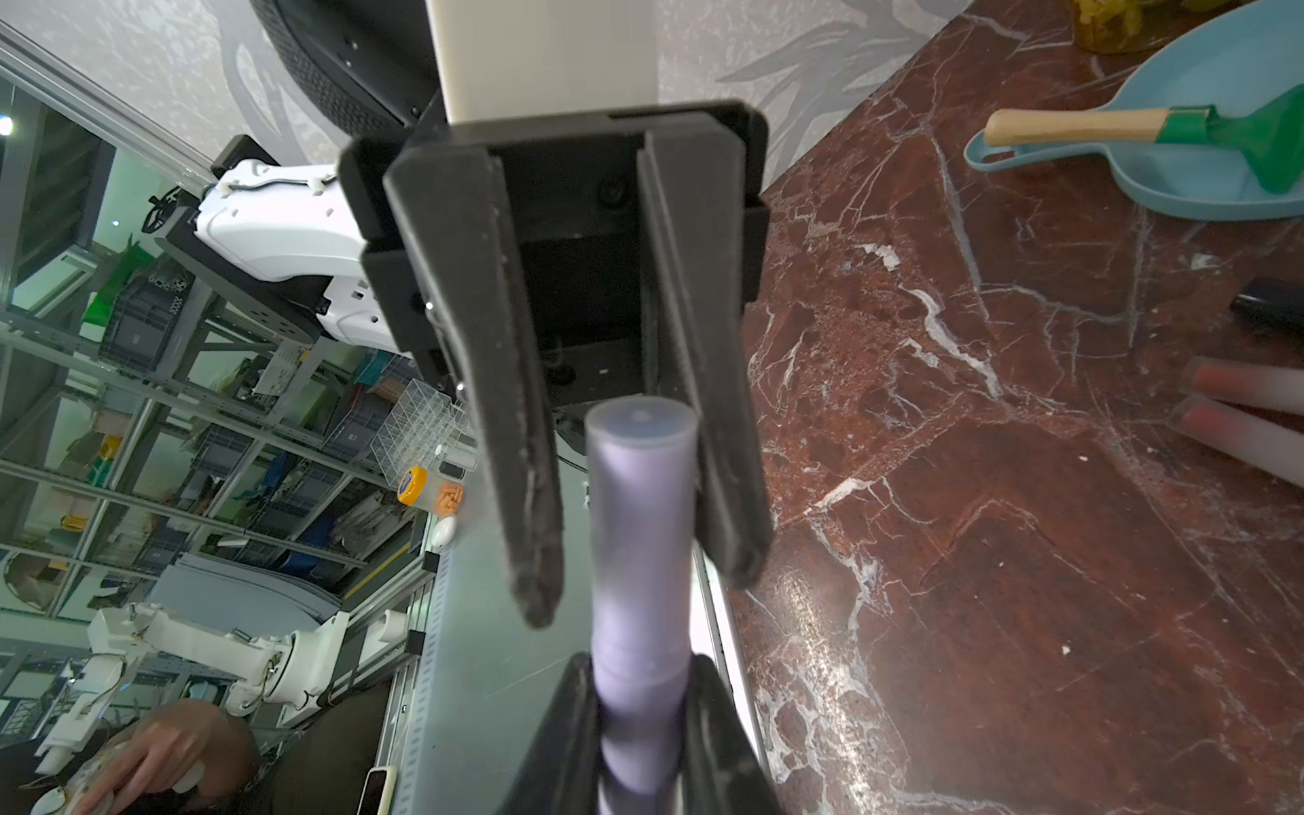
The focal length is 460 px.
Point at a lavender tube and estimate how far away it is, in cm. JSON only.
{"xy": [659, 558], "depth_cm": 6.7}
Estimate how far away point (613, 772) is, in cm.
7.7
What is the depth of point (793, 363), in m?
0.430
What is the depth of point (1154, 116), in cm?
27.4
